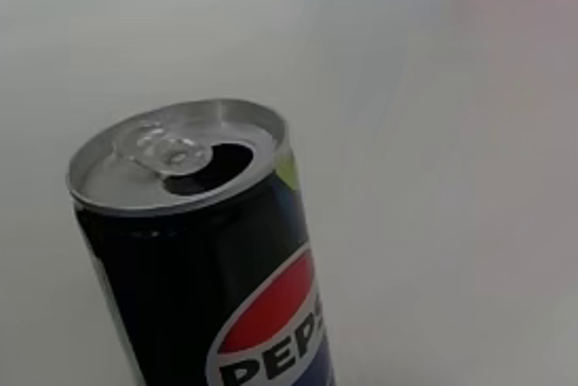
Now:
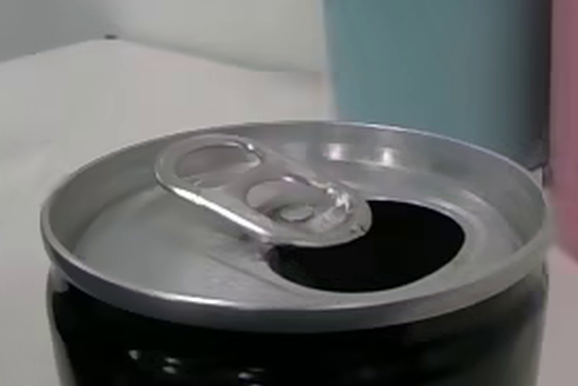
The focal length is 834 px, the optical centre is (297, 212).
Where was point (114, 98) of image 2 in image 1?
out of view
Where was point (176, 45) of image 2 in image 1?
out of view
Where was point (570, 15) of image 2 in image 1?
out of view
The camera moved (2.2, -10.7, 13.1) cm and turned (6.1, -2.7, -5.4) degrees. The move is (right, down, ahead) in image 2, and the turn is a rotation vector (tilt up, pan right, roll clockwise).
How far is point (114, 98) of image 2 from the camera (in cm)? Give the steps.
In image 1: out of view, so can't triangulate
Depth ≈ 80.6 cm
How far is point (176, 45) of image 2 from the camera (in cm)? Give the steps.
In image 1: out of view, so can't triangulate
Depth ≈ 95.5 cm
